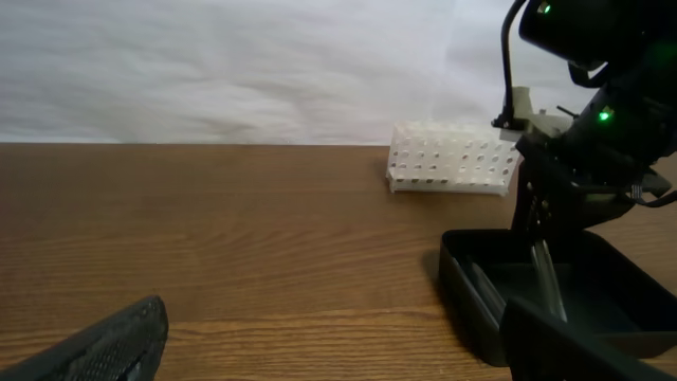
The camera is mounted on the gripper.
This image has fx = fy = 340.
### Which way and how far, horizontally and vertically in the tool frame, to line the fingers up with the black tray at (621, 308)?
280 millimetres to the right, 177 millimetres down

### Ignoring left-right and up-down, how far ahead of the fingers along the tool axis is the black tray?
about 185 millimetres

